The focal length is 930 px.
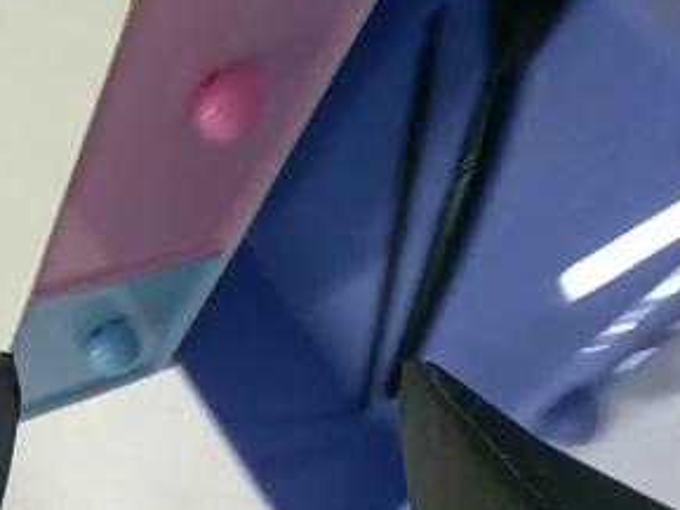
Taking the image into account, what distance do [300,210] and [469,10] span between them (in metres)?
0.12

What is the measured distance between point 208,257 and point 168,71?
0.314 feet

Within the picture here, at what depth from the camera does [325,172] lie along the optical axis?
0.39 m

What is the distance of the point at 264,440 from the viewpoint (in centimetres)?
36.4

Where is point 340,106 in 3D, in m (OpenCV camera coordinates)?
(-0.001, -0.060, 0.377)

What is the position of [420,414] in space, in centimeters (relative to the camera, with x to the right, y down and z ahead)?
(1.1, 2.3, 13.5)

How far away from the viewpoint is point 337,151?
1.256 feet

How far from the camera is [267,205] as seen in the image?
419mm

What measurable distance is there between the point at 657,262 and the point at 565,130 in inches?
2.02

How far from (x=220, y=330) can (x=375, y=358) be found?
0.07 m

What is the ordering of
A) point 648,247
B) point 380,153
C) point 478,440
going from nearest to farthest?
point 478,440 < point 648,247 < point 380,153

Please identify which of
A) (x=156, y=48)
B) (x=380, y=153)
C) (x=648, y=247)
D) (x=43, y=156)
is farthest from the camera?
(x=380, y=153)

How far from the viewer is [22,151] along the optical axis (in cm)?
25.1

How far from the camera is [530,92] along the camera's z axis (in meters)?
0.32

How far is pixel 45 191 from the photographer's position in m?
0.25

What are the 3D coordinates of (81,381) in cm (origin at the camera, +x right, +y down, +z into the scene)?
(-9.3, 4.6, 32.3)

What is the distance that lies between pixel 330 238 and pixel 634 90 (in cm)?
14.5

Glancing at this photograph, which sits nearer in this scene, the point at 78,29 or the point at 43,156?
the point at 78,29

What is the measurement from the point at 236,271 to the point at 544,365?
147mm

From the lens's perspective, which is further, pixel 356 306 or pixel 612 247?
pixel 356 306

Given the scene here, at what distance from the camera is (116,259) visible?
10.80 inches

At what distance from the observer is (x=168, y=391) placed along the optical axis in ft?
1.69

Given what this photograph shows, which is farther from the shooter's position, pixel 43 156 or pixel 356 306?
pixel 356 306
